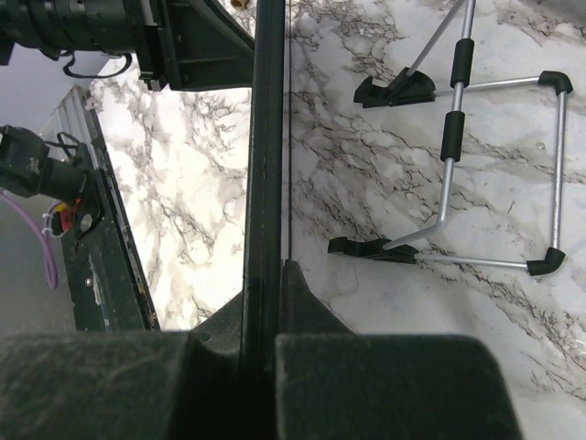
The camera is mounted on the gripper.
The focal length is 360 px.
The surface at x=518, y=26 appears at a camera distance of thirty centimetres.
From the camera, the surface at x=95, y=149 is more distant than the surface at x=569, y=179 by thirty-nine centimetres.
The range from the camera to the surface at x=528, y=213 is twenty-six centimetres.
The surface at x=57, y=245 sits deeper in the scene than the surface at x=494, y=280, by thirty-five centimetres.
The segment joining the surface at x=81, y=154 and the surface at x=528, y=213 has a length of seventy centimetres.
